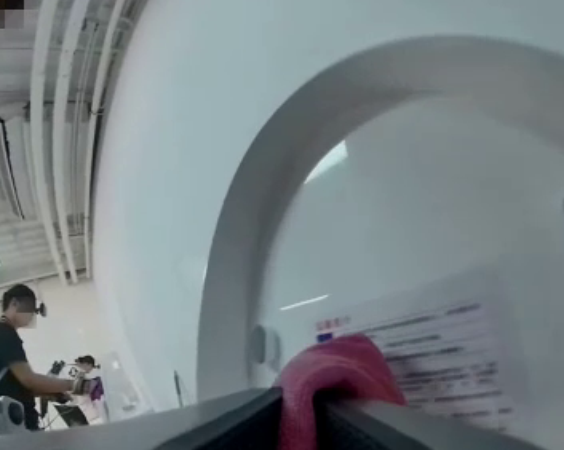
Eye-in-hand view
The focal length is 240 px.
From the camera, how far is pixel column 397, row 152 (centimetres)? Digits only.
16.3
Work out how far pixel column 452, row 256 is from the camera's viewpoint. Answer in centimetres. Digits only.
12.5
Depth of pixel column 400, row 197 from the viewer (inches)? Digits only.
6.1
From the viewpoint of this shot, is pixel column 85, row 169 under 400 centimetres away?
Yes.
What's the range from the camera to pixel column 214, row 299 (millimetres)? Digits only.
225
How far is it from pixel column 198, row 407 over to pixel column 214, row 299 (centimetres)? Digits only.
15.9
